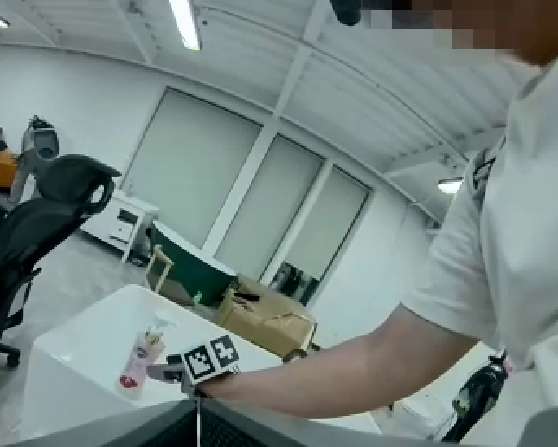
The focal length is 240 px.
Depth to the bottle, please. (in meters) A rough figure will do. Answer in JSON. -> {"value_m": 0.4}
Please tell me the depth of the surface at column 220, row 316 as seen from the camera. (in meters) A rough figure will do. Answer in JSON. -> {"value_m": 2.2}
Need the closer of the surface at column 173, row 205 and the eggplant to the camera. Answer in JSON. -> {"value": null}
